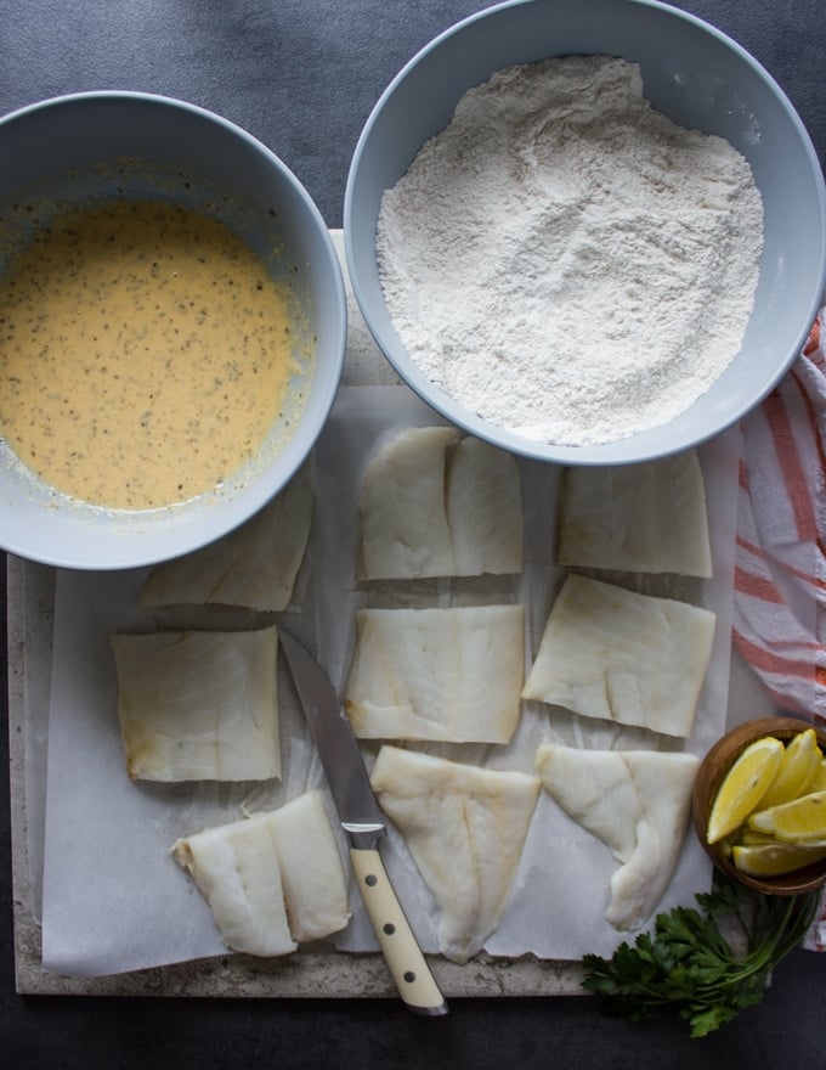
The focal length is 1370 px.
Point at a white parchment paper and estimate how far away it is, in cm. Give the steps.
Position in the image: (145, 820)
Endpoints: (47, 829), (728, 601)
Size in pixels = sqrt((728 - 47)**2 + (829 - 601)**2) = 718 px
Actual size ~ 40.5 cm
Depth = focal length * actual size / size in pixels = 1370 * 40.5 / 718 = 77.3 cm
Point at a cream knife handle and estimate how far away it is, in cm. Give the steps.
Position in the image: (396, 935)
Endpoints: (357, 848), (430, 1013)
Size in pixels = sqrt((430 - 357)**2 + (1013 - 848)**2) = 180 px
Actual size ~ 9.9 cm
Depth = focal length * actual size / size in pixels = 1370 * 9.9 / 180 = 75.3 cm
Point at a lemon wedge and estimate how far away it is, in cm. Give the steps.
Position in the image: (745, 786)
Endpoints: (708, 842), (775, 739)
Size in pixels = sqrt((775 - 708)**2 + (842 - 739)**2) = 123 px
Actual size ~ 6.5 cm
Depth = focal length * actual size / size in pixels = 1370 * 6.5 / 123 = 72.4 cm
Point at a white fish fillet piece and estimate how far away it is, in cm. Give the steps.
Position in the image: (458, 835)
Endpoints: (431, 755), (490, 933)
Size in pixels = sqrt((490 - 431)**2 + (933 - 755)**2) = 188 px
Actual size ~ 10.4 cm
Depth = focal length * actual size / size in pixels = 1370 * 10.4 / 188 = 75.8 cm
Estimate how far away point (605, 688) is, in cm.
77.2
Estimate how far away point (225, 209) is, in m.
0.73
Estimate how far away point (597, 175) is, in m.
0.71
